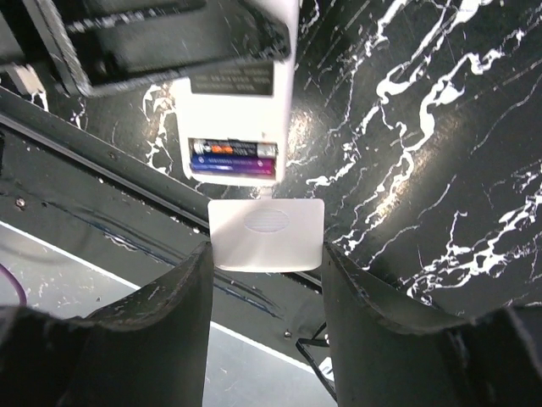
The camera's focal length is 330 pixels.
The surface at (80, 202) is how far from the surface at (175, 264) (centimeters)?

13

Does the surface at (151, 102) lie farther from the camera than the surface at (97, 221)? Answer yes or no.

no

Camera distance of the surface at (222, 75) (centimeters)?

14

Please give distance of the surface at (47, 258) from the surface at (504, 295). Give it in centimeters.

55

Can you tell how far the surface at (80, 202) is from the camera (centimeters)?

37

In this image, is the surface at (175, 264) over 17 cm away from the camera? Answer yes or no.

yes

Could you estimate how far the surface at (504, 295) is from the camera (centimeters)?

36

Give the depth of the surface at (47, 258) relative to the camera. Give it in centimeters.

42

